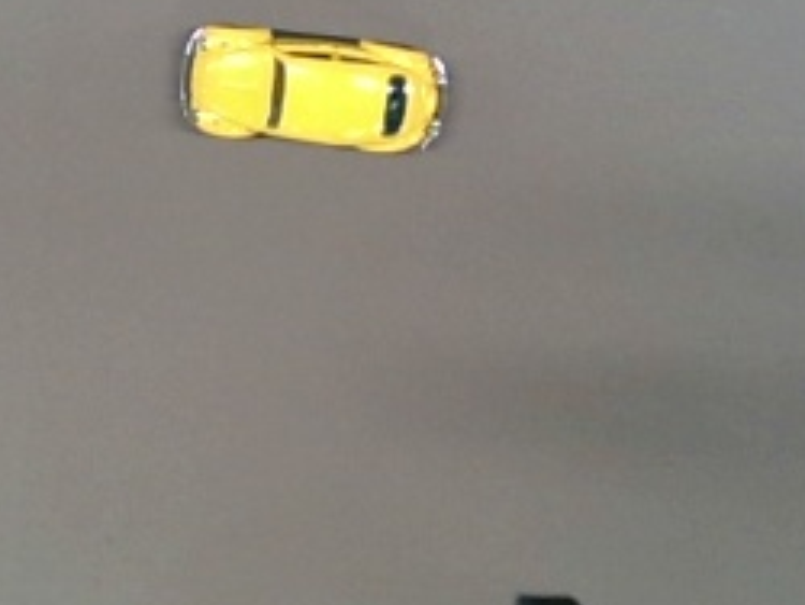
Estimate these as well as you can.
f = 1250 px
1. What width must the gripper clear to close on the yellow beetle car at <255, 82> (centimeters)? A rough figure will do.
About 4 centimeters across.
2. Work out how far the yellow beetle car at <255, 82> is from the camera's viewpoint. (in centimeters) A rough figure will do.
Roughly 52 centimeters from the viewpoint.
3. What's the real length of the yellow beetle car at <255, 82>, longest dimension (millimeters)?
Roughly 112 millimeters at its longest.
